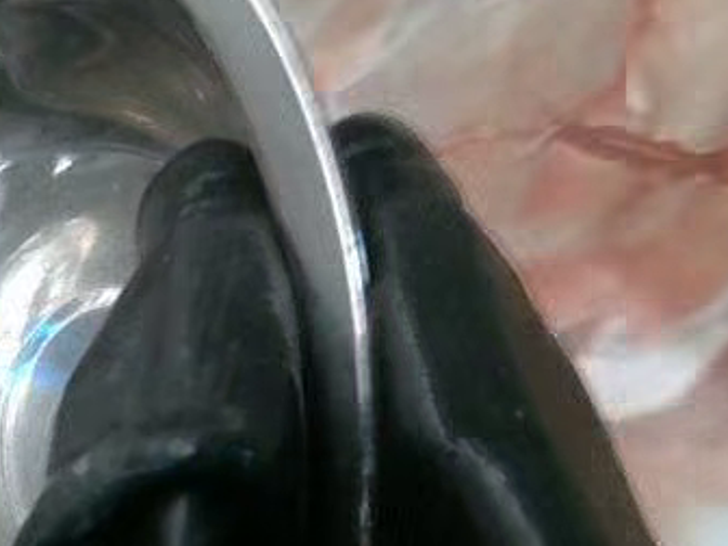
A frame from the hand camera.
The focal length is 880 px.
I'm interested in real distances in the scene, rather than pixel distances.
* **point (466, 46) → point (555, 265) length:** 100 mm.
* **point (432, 3) distance to camera:** 295 mm.
* **relative depth point (466, 46) wrt point (713, 421):** 112 mm.
* **z offset point (555, 265) from point (113, 109):** 65 mm.
* **point (499, 74) camera distance:** 247 mm.
* **point-to-point distance point (713, 421)–point (237, 217):** 113 mm.
